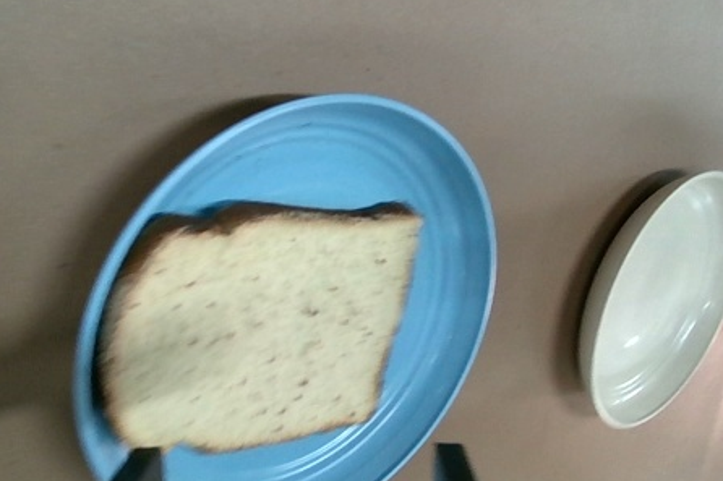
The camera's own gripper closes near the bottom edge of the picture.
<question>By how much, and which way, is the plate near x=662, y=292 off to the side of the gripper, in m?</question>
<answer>It comes to 0.262 meters to the right.</answer>
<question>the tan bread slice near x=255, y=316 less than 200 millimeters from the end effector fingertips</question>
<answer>yes</answer>
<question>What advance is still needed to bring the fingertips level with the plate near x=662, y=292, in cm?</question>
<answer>About 32.6 centimeters, forward only.</answer>
